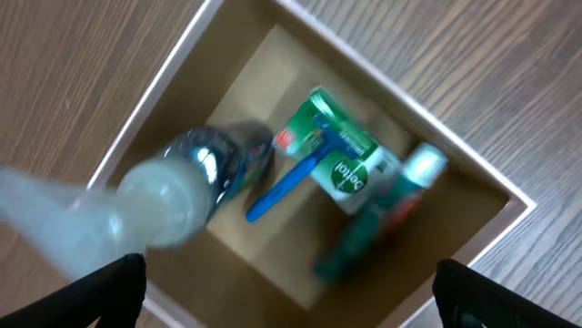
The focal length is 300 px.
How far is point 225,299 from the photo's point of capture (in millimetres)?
223

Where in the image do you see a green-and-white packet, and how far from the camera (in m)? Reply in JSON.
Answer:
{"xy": [343, 157], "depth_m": 0.217}

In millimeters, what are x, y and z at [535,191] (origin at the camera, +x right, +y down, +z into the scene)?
(193, 21, 232)

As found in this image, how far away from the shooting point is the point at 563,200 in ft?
0.755

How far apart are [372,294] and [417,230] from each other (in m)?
0.055

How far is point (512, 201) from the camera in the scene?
0.146 meters

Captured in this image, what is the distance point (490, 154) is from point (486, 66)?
0.067m

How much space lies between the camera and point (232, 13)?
6.53 inches

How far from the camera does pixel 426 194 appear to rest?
23.9 centimetres

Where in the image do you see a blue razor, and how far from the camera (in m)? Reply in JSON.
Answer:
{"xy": [291, 178], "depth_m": 0.223}

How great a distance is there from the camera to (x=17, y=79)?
11.16 inches

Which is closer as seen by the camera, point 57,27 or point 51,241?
point 51,241

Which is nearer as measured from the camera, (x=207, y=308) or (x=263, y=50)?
(x=207, y=308)

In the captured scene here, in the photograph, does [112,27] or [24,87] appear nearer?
[112,27]

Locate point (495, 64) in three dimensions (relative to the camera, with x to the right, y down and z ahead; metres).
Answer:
(0.153, -0.076, 0.220)

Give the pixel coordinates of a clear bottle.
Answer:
(182,187)

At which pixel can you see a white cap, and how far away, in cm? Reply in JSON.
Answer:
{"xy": [425, 165], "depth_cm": 20.4}

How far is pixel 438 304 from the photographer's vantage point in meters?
0.093

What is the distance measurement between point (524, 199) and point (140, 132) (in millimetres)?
205

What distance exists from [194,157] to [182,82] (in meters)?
0.052

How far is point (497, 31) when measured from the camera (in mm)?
216
